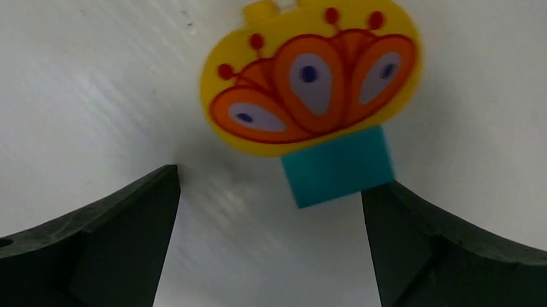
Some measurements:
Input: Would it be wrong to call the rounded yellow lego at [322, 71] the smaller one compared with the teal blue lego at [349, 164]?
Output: yes
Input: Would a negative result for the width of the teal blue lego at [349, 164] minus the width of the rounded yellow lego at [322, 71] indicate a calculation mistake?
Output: no
